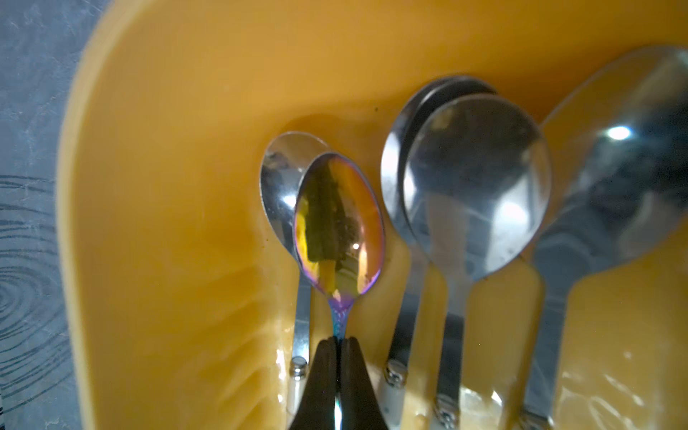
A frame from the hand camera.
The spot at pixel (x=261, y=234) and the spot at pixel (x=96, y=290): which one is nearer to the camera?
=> the spot at pixel (x=96, y=290)
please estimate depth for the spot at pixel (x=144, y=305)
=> 7.2 centimeters
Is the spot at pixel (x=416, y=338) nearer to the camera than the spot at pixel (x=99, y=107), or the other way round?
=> the spot at pixel (x=99, y=107)
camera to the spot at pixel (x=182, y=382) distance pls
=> 8.4 centimeters
